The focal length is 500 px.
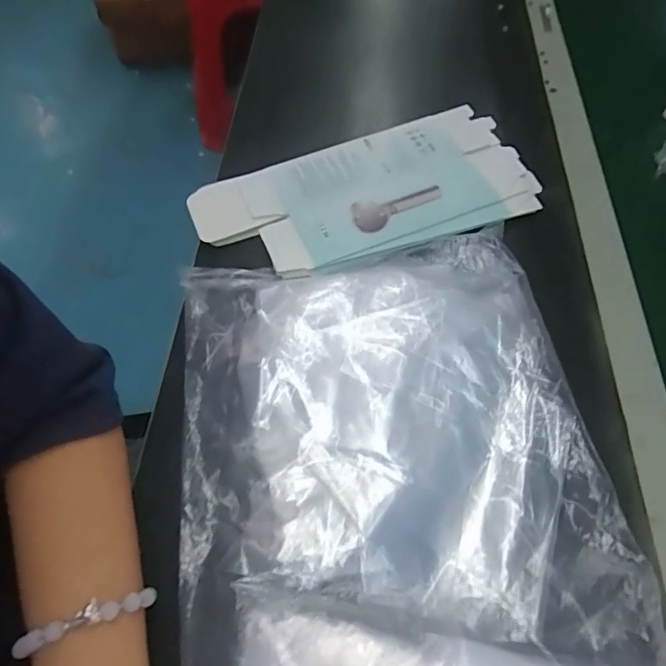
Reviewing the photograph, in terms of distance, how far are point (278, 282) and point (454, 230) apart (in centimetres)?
14.4

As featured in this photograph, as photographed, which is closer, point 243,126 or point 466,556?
point 466,556

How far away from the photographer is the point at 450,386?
0.321 meters

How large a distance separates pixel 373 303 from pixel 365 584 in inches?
6.81

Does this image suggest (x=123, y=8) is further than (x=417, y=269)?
Yes

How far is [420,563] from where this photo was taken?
0.276 metres

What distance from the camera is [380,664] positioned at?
0.791ft

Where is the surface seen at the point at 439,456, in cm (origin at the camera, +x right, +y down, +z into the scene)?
(6.5, 7.6, 30.7)

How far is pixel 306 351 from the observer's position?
324 millimetres

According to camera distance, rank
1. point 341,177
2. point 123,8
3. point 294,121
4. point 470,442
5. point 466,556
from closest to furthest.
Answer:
point 466,556, point 470,442, point 341,177, point 294,121, point 123,8

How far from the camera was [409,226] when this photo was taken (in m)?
0.394

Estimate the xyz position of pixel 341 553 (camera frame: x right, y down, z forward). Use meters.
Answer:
(0.004, 0.120, 0.271)

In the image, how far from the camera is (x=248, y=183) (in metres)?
0.424

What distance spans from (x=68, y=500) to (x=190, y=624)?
0.091 m

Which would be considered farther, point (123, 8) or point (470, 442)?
point (123, 8)

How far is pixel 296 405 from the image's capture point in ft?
1.032

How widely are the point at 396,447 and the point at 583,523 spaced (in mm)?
112

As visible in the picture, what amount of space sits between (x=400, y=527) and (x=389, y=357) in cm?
10.2

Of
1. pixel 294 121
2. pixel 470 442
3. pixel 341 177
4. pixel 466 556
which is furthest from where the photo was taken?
pixel 294 121

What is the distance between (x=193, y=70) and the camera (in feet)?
4.444

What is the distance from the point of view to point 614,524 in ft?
0.937

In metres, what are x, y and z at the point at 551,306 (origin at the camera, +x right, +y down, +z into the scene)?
(0.183, -0.022, 0.417)

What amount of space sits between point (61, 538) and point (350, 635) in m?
0.157
